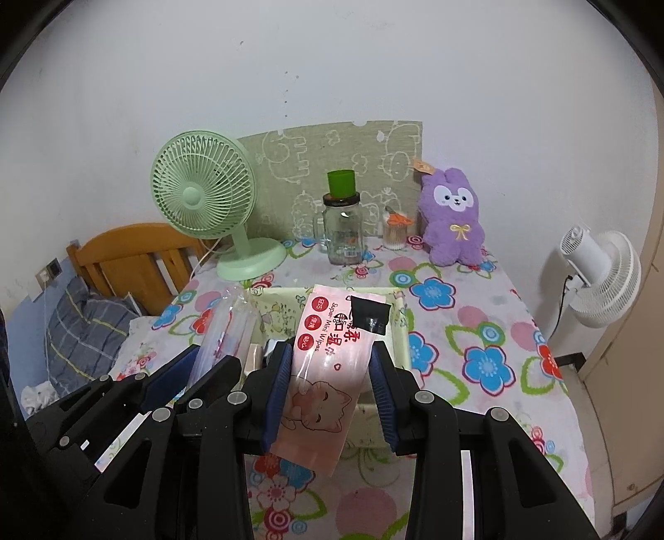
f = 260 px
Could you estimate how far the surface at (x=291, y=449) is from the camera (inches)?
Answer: 4.2
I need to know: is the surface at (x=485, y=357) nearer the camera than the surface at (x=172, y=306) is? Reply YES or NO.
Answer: YES
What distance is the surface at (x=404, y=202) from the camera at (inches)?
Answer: 22.5
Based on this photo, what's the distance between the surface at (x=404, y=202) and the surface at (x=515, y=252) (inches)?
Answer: 14.6
